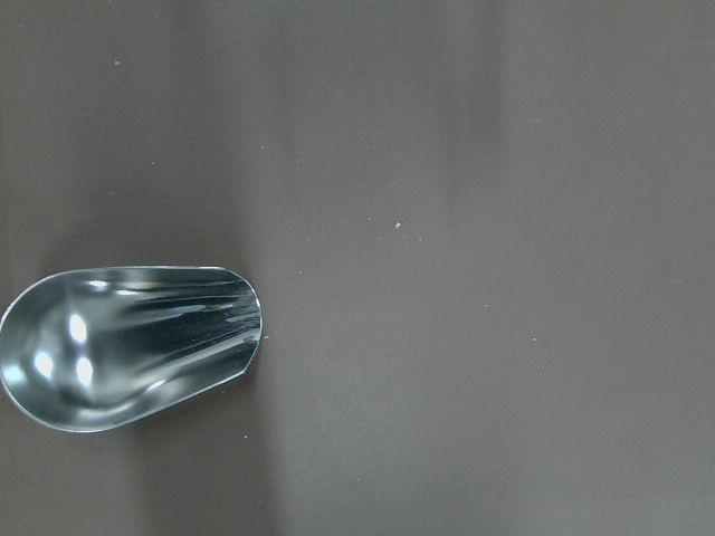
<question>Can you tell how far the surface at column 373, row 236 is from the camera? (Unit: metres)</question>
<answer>0.336 metres</answer>
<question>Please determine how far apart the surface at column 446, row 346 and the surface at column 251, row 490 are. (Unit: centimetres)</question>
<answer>16.7 centimetres</answer>
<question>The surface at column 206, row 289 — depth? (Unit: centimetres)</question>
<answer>32.9 centimetres</answer>
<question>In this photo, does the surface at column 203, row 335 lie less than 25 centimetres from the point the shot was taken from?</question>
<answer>Nope</answer>
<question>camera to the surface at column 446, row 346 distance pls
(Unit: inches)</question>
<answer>13.6 inches</answer>
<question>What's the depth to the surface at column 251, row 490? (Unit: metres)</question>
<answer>0.357 metres</answer>
